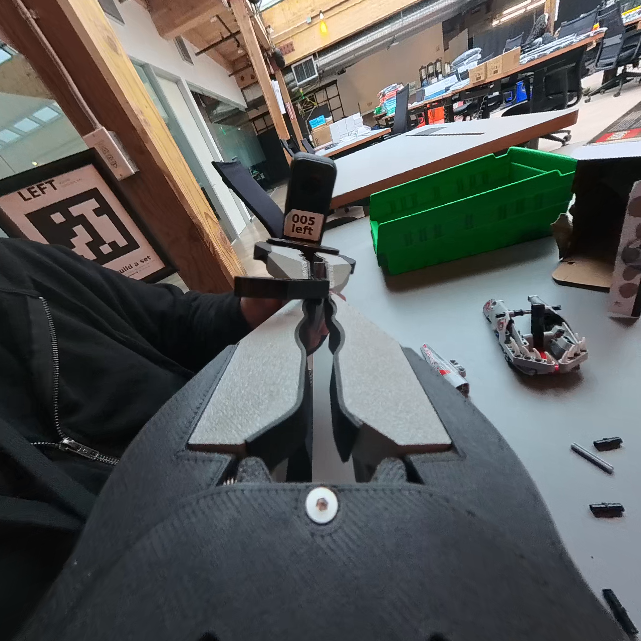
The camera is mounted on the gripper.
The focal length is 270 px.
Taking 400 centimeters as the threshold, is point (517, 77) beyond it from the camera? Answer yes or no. No
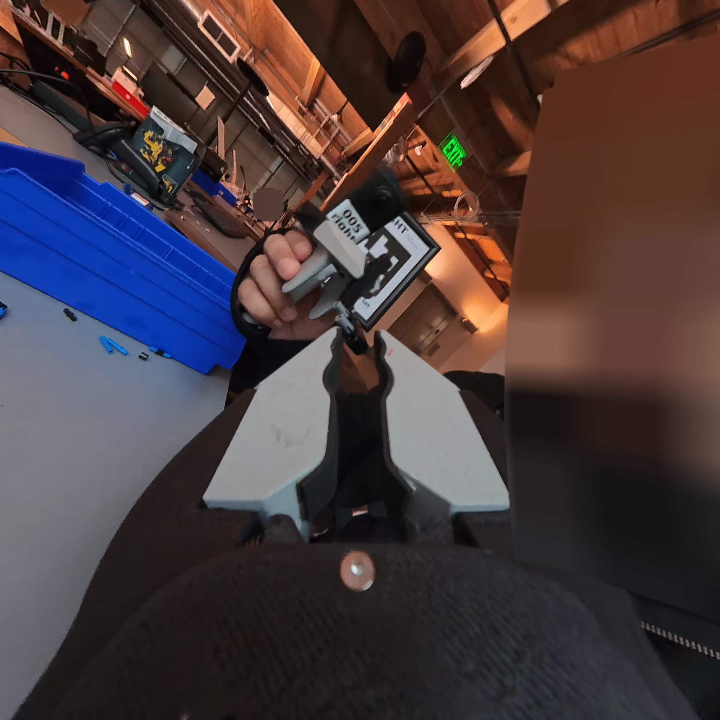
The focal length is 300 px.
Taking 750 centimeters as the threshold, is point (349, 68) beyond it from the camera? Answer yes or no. No
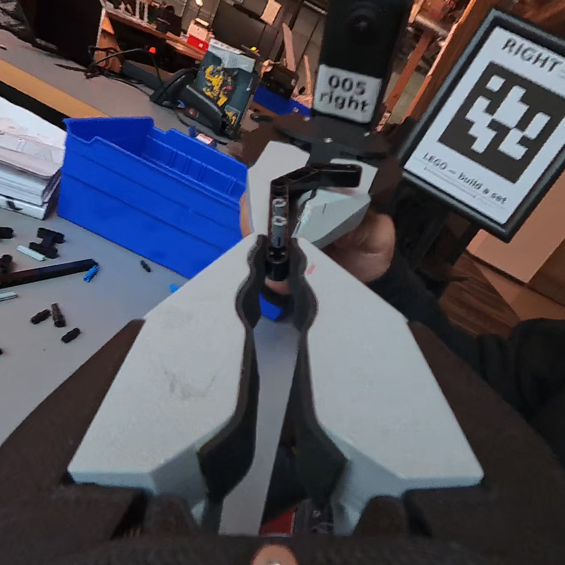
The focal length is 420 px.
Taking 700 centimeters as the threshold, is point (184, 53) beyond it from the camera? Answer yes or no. No
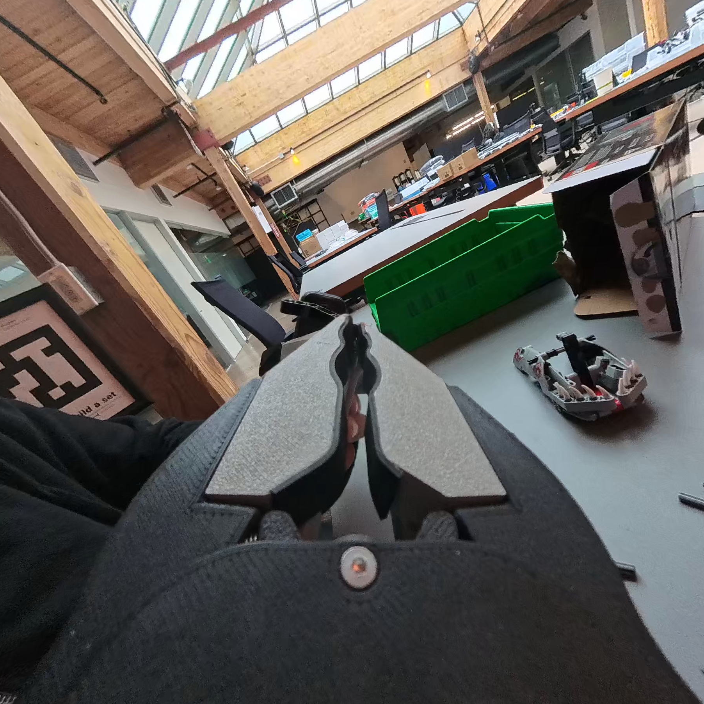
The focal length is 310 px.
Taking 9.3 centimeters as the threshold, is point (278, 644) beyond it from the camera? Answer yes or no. No
